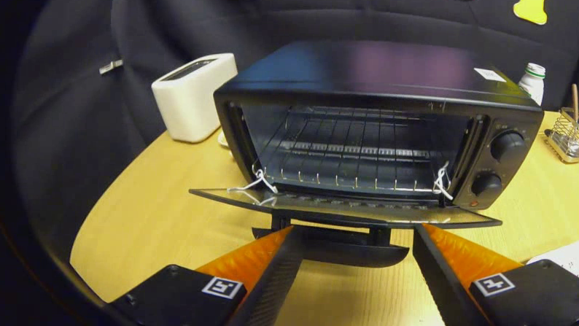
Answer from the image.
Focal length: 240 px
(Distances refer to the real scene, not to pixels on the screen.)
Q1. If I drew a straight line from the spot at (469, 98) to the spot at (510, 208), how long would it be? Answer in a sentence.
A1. As the crow flies, the spot at (469, 98) to the spot at (510, 208) is 23.4 centimeters.

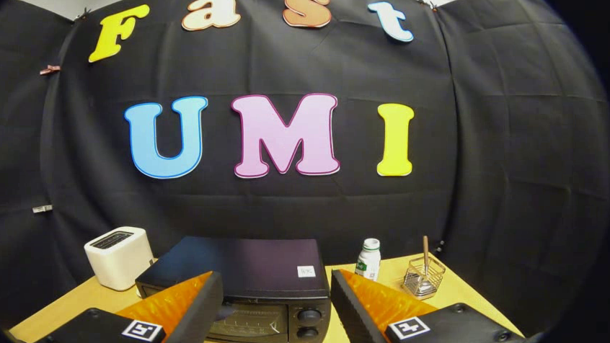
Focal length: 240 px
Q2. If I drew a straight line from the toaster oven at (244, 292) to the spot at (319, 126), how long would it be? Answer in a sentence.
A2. As the crow flies, the toaster oven at (244, 292) to the spot at (319, 126) is 64.2 centimeters.

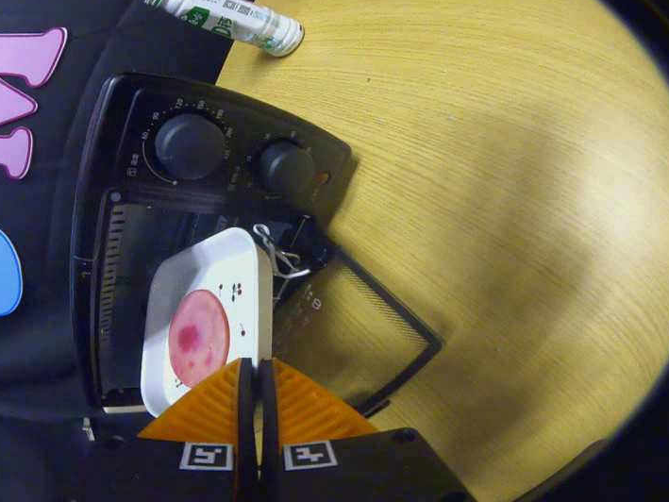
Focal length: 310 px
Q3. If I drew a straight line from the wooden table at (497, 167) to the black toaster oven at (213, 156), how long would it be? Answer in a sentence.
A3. As the crow flies, the wooden table at (497, 167) to the black toaster oven at (213, 156) is 16.9 centimeters.

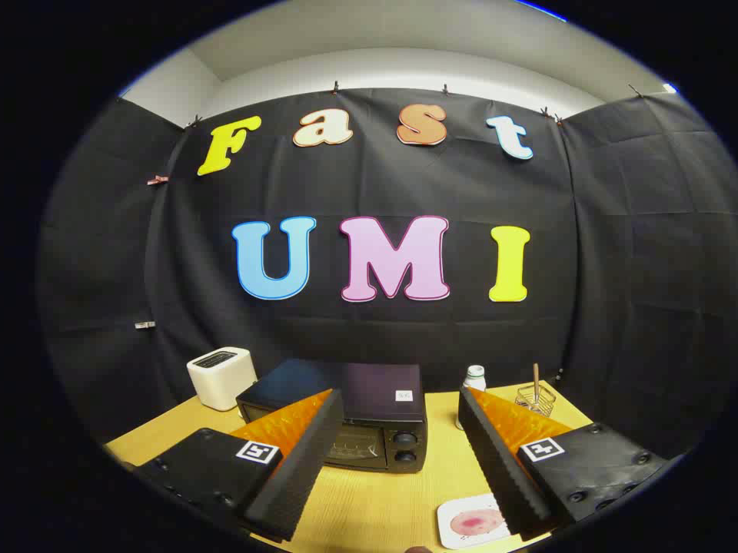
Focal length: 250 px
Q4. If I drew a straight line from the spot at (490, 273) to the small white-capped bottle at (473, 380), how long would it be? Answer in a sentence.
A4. As the crow flies, the spot at (490, 273) to the small white-capped bottle at (473, 380) is 48.4 centimeters.

